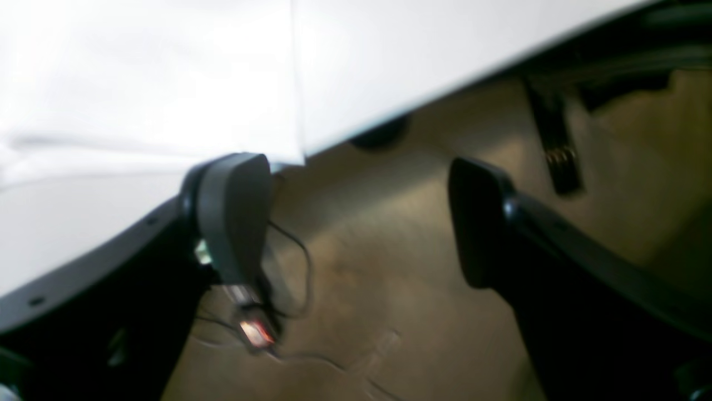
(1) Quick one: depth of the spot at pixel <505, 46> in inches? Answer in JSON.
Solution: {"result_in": 6.7}
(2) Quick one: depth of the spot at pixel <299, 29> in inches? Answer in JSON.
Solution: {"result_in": 6.0}
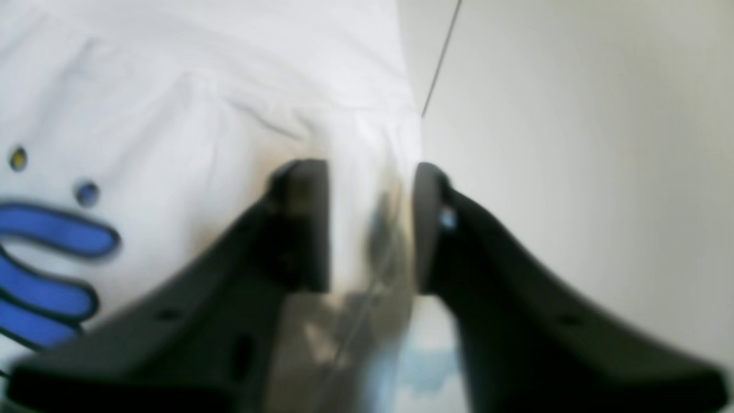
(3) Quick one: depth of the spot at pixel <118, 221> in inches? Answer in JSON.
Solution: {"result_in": 5.3}
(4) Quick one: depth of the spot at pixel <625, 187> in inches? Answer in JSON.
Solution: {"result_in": 7.4}
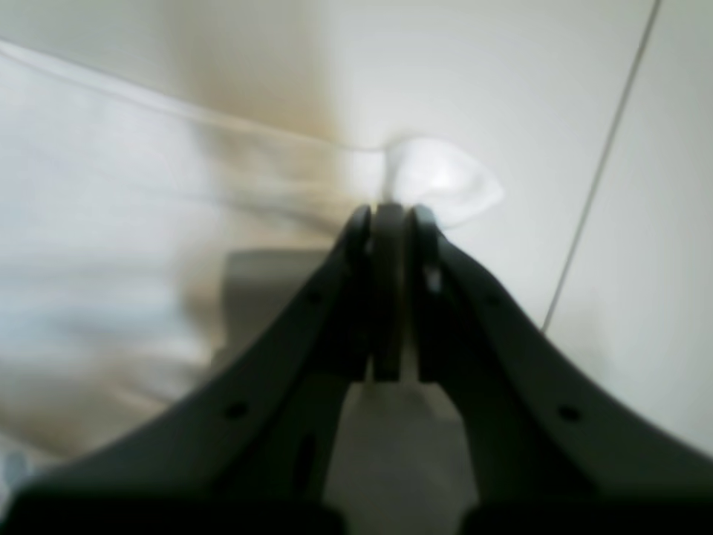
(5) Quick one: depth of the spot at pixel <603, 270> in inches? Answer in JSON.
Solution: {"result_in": 5.3}
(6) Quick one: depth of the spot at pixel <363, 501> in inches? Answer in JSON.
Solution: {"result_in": 5.4}
